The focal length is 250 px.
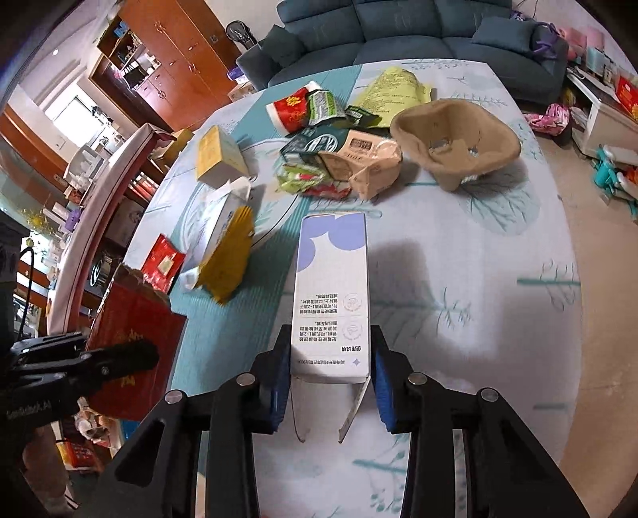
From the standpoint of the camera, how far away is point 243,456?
48mm

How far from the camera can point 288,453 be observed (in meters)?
0.14

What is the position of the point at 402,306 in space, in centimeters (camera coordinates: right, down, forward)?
(5.0, 2.3, 16.3)

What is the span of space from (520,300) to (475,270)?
4.2 centimetres

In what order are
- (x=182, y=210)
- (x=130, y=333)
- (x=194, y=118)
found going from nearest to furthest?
(x=130, y=333)
(x=182, y=210)
(x=194, y=118)

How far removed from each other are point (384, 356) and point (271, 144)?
31.8 cm

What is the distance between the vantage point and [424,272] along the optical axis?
166mm

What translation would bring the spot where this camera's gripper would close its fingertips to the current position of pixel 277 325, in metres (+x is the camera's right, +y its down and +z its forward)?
(-0.042, 0.005, 0.060)

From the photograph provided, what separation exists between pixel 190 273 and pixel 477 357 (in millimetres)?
259

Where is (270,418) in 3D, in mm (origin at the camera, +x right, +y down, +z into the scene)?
(-19, 46, 66)

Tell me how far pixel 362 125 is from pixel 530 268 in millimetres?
209

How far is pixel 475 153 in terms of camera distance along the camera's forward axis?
0.18 m

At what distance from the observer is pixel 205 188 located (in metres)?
0.32

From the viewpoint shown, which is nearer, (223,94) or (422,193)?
(422,193)

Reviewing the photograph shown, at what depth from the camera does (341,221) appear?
0.13m

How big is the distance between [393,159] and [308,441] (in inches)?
8.82

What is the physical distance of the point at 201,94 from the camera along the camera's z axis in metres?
1.82

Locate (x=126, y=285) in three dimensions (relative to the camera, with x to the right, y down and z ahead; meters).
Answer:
(-0.122, 0.007, 0.110)

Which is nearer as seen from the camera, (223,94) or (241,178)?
(241,178)

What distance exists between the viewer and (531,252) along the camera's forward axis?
5.48 inches

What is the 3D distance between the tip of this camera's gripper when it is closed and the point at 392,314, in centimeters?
5.5

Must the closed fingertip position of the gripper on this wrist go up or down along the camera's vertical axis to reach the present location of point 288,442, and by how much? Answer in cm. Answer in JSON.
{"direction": "down", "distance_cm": 8.9}

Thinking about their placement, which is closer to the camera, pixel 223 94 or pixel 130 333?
pixel 130 333

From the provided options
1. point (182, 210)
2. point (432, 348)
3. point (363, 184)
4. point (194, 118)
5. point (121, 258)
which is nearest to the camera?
point (432, 348)

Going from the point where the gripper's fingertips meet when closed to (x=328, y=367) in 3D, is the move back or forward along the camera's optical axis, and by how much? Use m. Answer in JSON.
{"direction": "back", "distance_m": 0.035}

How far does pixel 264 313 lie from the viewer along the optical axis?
0.20 meters

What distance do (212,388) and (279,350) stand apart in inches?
5.54
